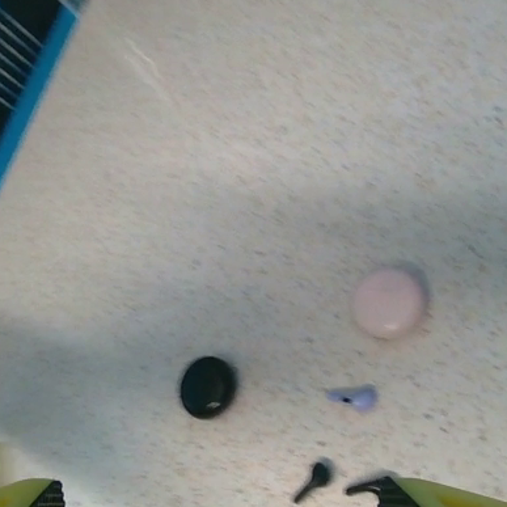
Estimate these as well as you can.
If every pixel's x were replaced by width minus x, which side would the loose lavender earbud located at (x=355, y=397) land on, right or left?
left
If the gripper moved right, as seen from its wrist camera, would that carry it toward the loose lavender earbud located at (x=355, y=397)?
yes
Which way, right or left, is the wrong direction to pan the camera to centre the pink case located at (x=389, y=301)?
left
